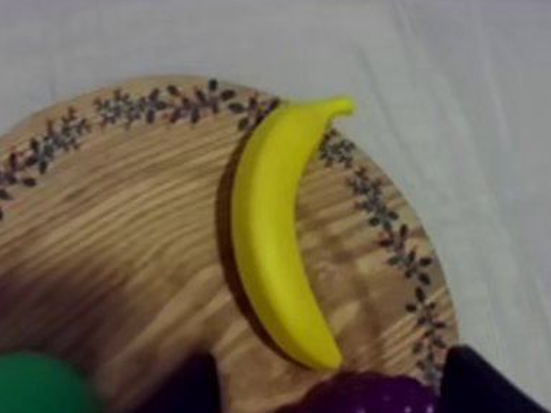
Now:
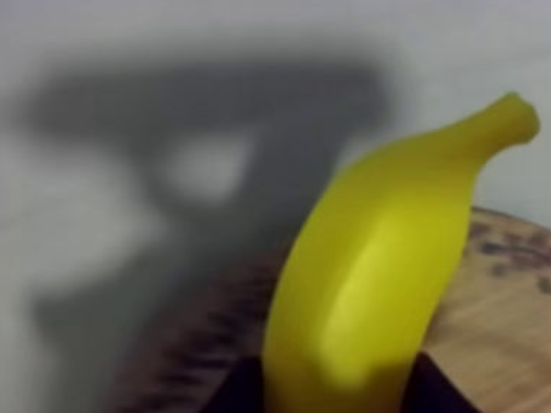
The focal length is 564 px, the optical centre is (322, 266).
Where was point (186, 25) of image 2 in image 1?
out of view
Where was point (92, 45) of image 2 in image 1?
out of view
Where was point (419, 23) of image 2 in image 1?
out of view
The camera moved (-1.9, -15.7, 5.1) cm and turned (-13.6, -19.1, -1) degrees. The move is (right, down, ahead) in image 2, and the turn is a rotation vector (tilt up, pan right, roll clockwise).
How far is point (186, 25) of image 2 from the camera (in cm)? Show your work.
Match in image 1: out of view, so can't triangulate
Depth by eye ≈ 22.2 cm
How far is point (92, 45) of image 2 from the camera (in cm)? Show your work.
Match in image 1: out of view, so can't triangulate
Depth by eye ≈ 22.0 cm
